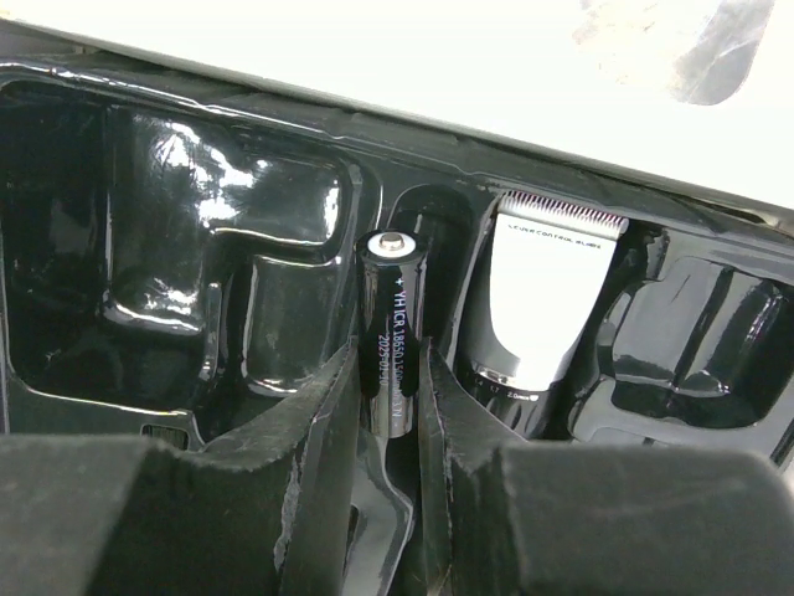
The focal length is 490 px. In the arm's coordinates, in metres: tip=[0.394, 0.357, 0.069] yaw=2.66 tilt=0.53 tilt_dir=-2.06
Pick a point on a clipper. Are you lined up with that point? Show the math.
Clipper: at (539, 291)
Where the gripper would land: (388, 356)
Gap right in the picture ≈ 0.046 m
Gap up in the picture ≈ 0.018 m
Picture right, in the arm's axes = (cos(yaw), sin(yaw)) = (cos(2.66), sin(2.66)) = (-0.886, 0.463)
Picture up, in the arm's axes = (-sin(yaw), cos(yaw)) = (-0.463, -0.886)
Move = gap right × picture right + gap up × picture up = 0.046 × (-0.886, 0.463) + 0.018 × (-0.463, -0.886) = (-0.049, 0.005) m
Target = tip + move = (0.394, 0.357) + (-0.049, 0.005) = (0.345, 0.362) m
Distance to move = √((-0.049)² + 0.005²) = 0.049 m
Lined up (within 0.02 m)? 0.049 ≥ 0.02, so no
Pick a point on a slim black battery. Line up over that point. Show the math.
Slim black battery: at (393, 299)
Where the gripper would land: (388, 356)
Gap right in the picture ≈ 0.003 m
Gap up in the picture ≈ 0.025 m
Picture right, in the arm's axes = (cos(yaw), sin(yaw)) = (cos(2.66), sin(2.66)) = (-0.886, 0.463)
Picture up, in the arm's axes = (-sin(yaw), cos(yaw)) = (-0.463, -0.886)
Move = gap right × picture right + gap up × picture up = 0.003 × (-0.886, 0.463) + 0.025 × (-0.463, -0.886) = (-0.014, -0.021) m
Target = tip + move = (0.394, 0.357) + (-0.014, -0.021) = (0.380, 0.336) m
Distance to move = √((-0.014)² + (-0.021)²) = 0.025 m
Lined up already (within 0.02 m)? 0.025 ≥ 0.02, so no
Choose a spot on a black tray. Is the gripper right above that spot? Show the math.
Black tray: at (161, 175)
Where the gripper would land: (388, 356)
Gap right in the picture ≈ -0.079 m
Gap up in the picture ≈ 0.050 m
Picture right, in the arm's axes = (cos(yaw), sin(yaw)) = (cos(2.66), sin(2.66)) = (-0.886, 0.463)
Picture up, in the arm's axes = (-sin(yaw), cos(yaw)) = (-0.463, -0.886)
Move = gap right × picture right + gap up × picture up = -0.079 × (-0.886, 0.463) + 0.050 × (-0.463, -0.886) = (0.047, -0.081) m
Target = tip + move = (0.394, 0.357) + (0.047, -0.081) = (0.441, 0.276) m
Distance to move = √(0.047² + (-0.081)²) = 0.094 m
Lined up (within 0.02 m)? 0.094 ≥ 0.02, so no
